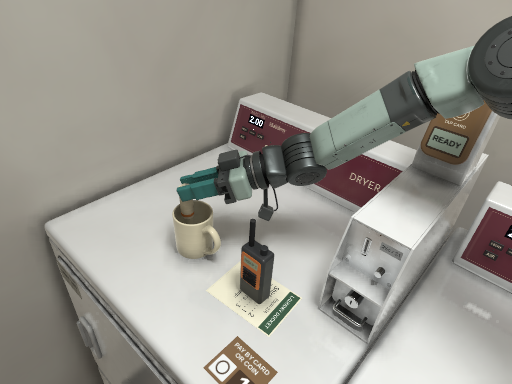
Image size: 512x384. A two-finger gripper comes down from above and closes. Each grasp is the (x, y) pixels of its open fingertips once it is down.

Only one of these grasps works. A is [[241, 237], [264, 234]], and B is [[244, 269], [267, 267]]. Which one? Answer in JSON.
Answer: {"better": "A", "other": "slips"}

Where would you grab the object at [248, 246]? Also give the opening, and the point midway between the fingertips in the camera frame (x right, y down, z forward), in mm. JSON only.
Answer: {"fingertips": [[243, 228], [279, 248]], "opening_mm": 73, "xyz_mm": [8, 76, 587]}

